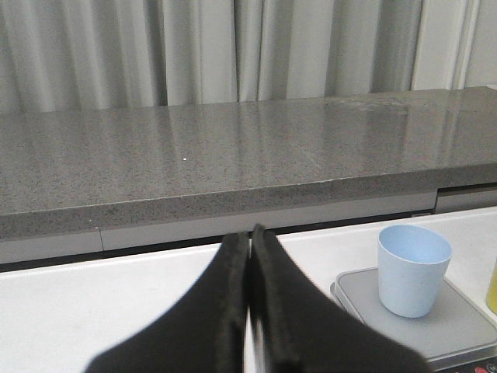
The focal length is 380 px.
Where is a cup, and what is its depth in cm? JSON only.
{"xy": [415, 254], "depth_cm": 44.9}
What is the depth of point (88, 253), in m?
0.61
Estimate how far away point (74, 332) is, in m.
0.47
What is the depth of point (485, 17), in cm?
124.3
